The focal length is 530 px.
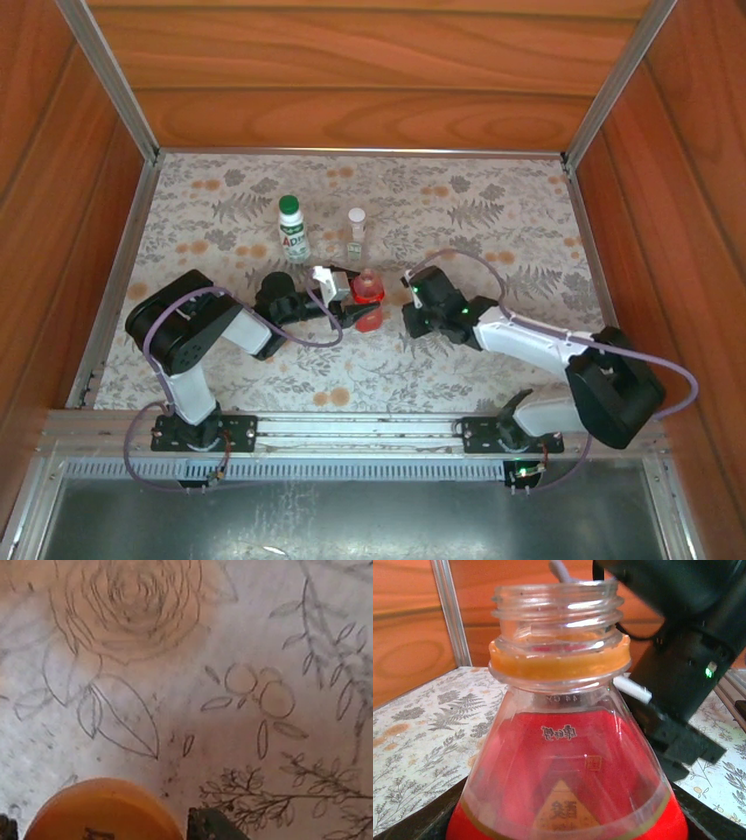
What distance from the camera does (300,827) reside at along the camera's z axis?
14.3 cm

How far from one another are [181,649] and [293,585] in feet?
0.112

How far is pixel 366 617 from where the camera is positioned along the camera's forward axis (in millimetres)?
147

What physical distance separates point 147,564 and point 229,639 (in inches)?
1.16

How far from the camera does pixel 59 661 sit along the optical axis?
5.43 inches

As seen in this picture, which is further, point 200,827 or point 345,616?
point 345,616

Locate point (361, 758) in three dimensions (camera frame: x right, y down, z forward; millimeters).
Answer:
(43, 15, 145)

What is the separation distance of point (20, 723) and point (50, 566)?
0.143ft

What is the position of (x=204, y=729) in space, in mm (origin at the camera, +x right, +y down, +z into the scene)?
(4, 7, 141)

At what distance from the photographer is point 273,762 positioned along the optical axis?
0.468 feet

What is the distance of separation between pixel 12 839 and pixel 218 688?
0.070 metres

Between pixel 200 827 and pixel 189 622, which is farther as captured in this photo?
pixel 189 622

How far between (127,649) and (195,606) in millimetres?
21

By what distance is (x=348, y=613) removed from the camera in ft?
0.480

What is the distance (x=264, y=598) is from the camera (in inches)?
5.68

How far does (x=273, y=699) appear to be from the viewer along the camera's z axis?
0.143 meters

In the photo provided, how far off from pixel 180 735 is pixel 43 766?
0.037 metres

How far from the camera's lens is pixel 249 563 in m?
0.144

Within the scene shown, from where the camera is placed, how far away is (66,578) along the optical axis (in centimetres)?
13.9

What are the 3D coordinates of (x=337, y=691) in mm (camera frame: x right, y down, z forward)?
(38, -3, 145)

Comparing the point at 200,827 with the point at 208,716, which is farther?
the point at 208,716
